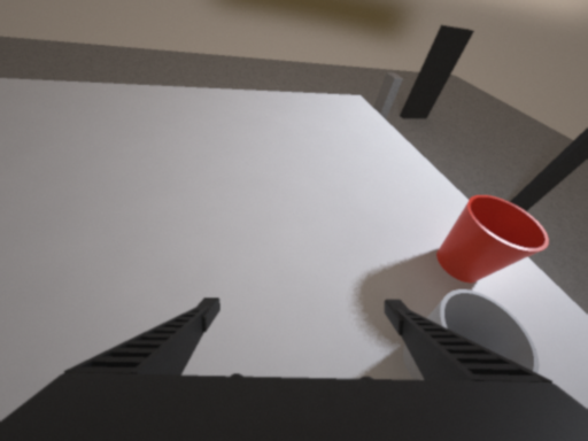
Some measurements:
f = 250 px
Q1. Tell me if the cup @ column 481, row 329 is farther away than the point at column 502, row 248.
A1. No

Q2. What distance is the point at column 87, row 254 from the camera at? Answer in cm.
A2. 26.5 cm

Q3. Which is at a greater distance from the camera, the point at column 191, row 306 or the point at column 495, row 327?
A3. The point at column 191, row 306

